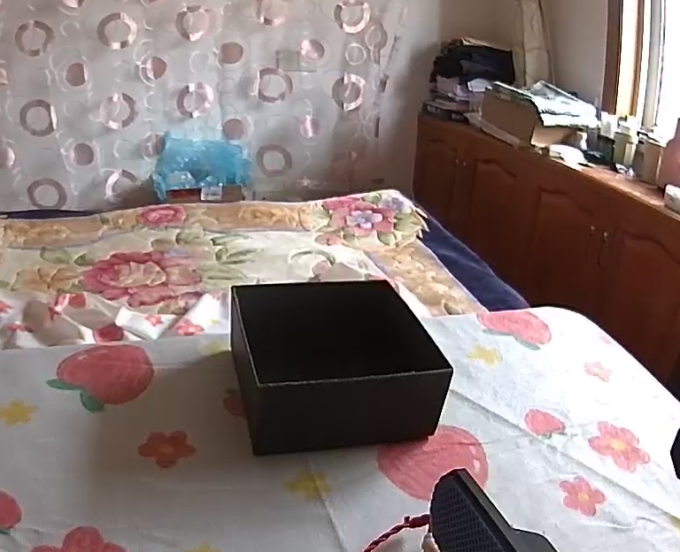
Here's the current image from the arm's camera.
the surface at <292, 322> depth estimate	42.5 centimetres
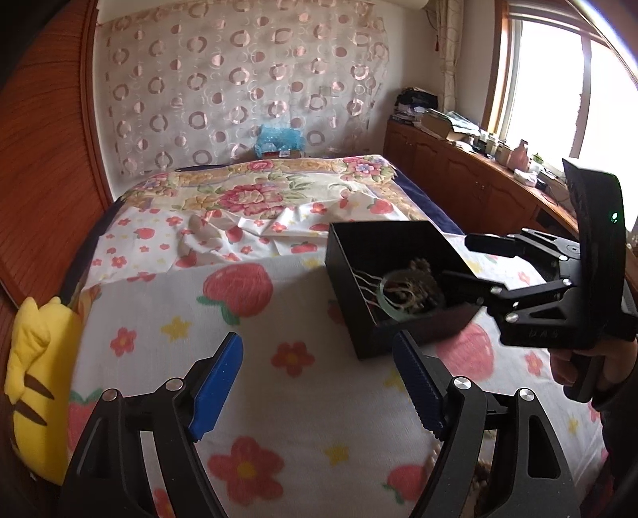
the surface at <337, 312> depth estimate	23.9 centimetres
